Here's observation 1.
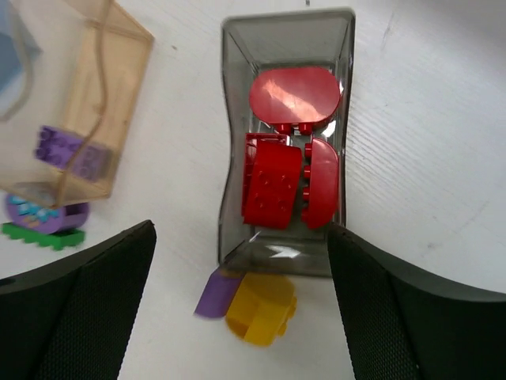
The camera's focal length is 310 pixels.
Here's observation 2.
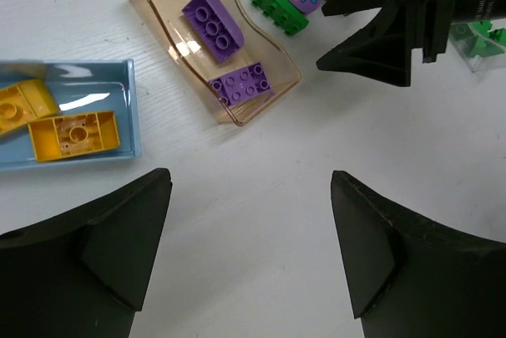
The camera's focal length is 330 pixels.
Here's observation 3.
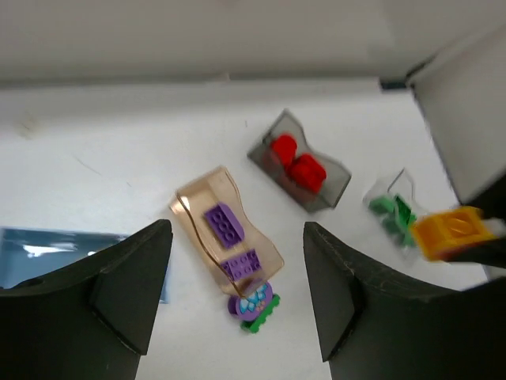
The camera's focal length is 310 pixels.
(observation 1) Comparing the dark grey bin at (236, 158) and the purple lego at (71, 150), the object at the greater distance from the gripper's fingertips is the purple lego.
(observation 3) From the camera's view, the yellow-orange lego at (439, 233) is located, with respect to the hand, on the right.
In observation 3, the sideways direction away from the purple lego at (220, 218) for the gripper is right.
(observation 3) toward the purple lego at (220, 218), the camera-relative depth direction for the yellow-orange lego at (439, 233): farther
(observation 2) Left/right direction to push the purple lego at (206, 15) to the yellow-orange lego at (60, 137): left.
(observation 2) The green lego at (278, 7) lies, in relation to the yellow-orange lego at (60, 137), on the right side of it in the image.
